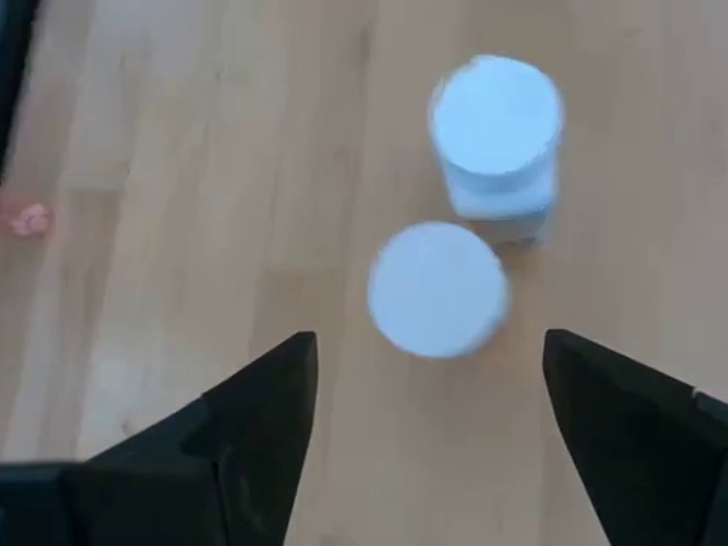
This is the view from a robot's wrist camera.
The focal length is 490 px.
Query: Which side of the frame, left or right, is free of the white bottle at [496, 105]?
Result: Left.
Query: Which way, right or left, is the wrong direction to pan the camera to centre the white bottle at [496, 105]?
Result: Left.
